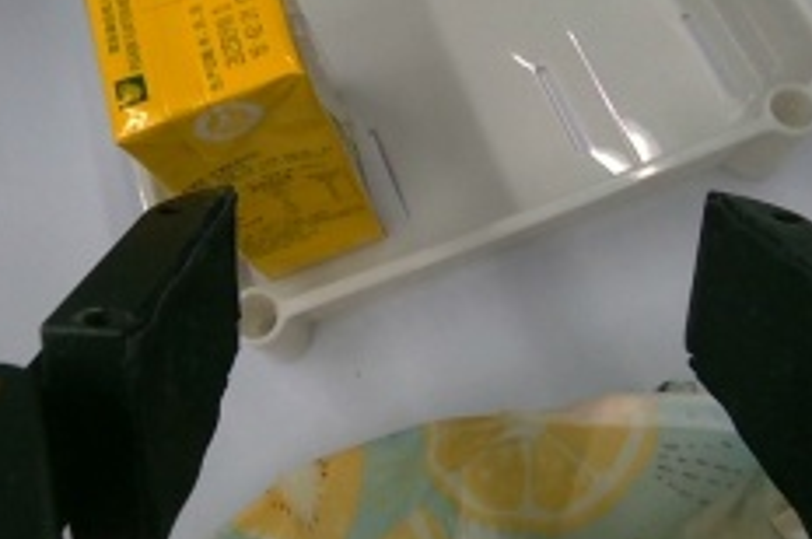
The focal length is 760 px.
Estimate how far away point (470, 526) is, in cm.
15.8
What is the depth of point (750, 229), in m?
0.09
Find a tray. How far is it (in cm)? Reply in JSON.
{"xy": [575, 43], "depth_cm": 26.9}
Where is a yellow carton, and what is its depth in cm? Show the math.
Position in the image: (218, 117)
Edges: (111, 117), (305, 44)
Size in pixels = sqrt((305 - 111)^2 + (117 - 44)^2) = 207 px
Real size: about 4.1 cm
Distance from the camera = focal length * real size / size in pixels = 760 * 4.1 / 207 = 15.1 cm
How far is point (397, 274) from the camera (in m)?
0.21
